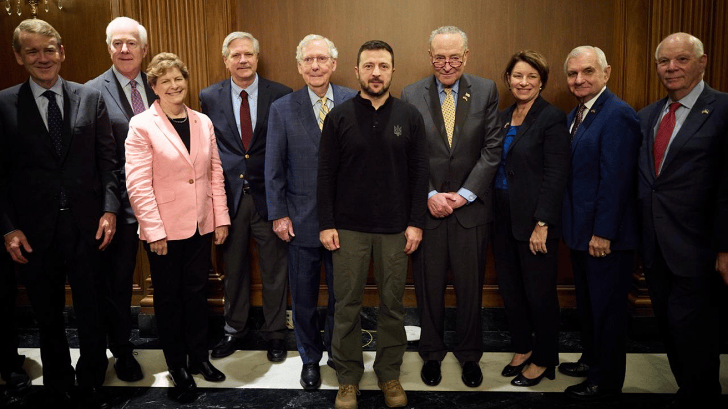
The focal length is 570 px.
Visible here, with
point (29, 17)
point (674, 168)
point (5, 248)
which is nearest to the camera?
point (674, 168)

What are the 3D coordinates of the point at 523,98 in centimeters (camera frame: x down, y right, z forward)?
(-56, 83, 298)

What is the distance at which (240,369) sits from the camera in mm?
3291

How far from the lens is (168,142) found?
285 centimetres

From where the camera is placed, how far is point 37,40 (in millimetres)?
2709

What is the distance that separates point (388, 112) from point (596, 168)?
108 centimetres

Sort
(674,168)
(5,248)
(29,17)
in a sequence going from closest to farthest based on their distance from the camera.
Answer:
(674,168) < (5,248) < (29,17)

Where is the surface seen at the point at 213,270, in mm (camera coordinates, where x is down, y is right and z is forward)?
(456, -1031, 3916)

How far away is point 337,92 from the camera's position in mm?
3164

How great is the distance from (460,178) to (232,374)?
5.52 feet

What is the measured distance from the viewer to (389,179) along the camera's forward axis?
2730mm

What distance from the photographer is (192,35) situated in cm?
374

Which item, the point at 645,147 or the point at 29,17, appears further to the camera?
the point at 29,17

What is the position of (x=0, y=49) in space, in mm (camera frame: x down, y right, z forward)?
(-1098, -2568, 4027)

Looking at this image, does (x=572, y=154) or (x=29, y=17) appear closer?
(x=572, y=154)

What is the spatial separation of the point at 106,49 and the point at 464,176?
2.65 m

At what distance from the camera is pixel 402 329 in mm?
2891

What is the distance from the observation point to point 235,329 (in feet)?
11.7

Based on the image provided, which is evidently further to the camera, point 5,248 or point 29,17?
point 29,17

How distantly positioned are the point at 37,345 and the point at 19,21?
2220 mm

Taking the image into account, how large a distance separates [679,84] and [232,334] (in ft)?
9.26

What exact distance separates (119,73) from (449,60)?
1889mm

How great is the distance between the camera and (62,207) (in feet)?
9.10
